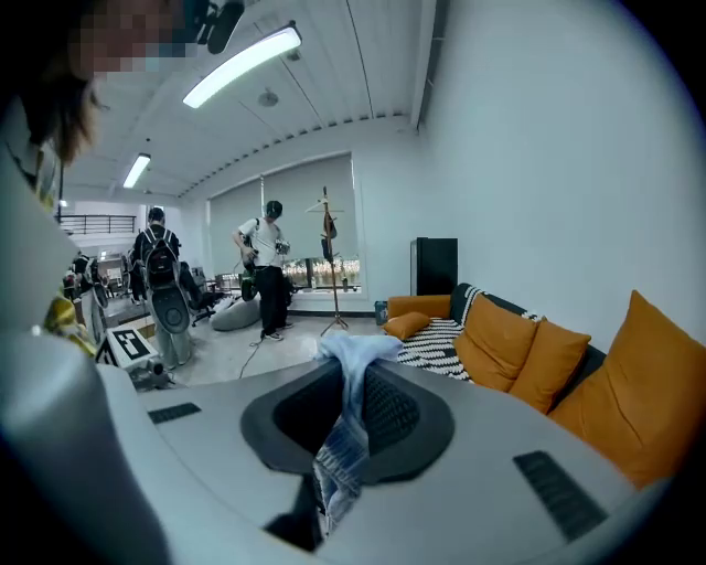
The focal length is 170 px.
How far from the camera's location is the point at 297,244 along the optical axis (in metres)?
2.653

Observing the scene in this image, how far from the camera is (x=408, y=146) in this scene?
6.290 ft

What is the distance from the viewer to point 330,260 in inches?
71.44

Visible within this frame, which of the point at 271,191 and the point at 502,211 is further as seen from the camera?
the point at 271,191

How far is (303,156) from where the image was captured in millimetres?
2237

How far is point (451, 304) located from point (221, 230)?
412.8cm

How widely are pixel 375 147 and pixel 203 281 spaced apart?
158.38 inches

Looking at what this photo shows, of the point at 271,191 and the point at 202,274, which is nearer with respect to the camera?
the point at 271,191

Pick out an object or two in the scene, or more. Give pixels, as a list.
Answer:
- windows (305,265)
- ceiling (342,66)
- strip light (241,64)

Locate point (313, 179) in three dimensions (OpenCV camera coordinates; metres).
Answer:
(-0.625, -1.564, 2.417)

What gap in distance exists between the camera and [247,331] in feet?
6.684

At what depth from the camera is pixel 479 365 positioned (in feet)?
1.862

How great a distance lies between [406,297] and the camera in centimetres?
140.3

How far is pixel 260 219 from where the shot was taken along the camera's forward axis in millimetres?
1766

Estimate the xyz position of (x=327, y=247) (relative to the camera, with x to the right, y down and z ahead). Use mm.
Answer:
(-283, -319, 1798)

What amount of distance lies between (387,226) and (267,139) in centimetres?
239.0

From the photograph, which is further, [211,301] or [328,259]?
[211,301]

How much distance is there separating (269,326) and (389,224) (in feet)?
6.612
